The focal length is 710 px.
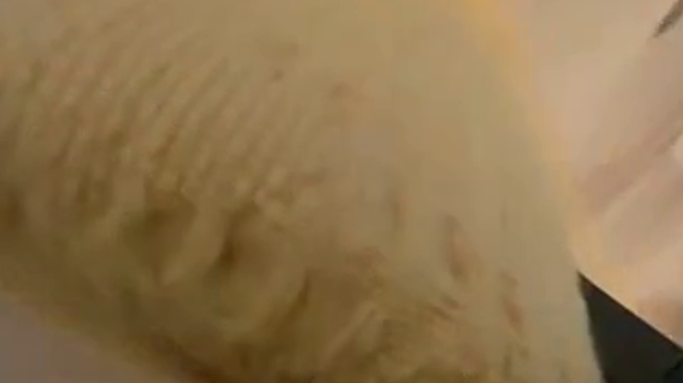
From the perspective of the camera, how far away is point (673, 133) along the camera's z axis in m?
0.28

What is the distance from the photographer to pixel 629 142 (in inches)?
10.55

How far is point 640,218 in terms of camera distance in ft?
0.89

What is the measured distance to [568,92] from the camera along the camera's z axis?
0.25 metres

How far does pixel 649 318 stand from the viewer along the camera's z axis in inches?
10.94
